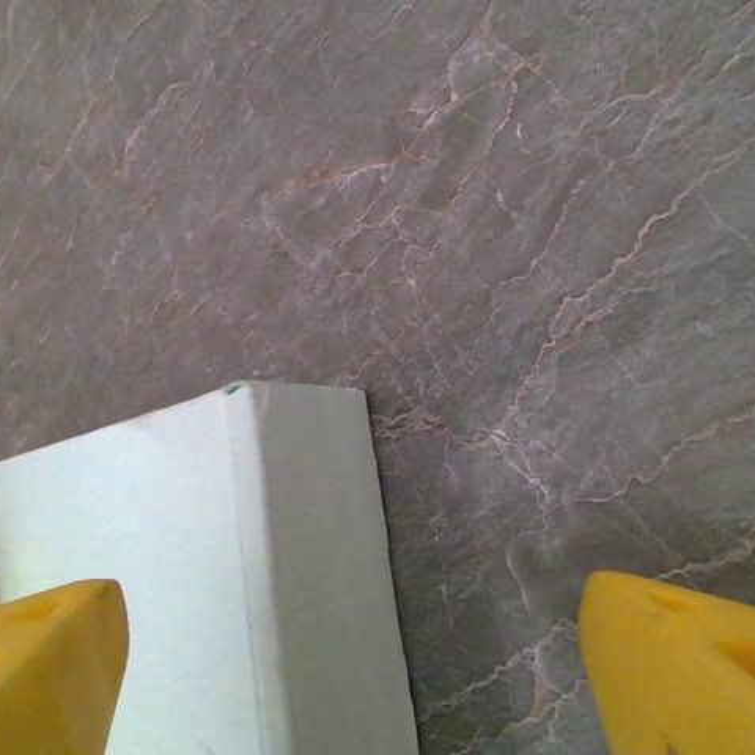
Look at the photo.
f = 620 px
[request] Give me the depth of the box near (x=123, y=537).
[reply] ~14.6 cm
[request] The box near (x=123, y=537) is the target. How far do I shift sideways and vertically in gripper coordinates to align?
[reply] left by 5.4 cm / down by 2.7 cm
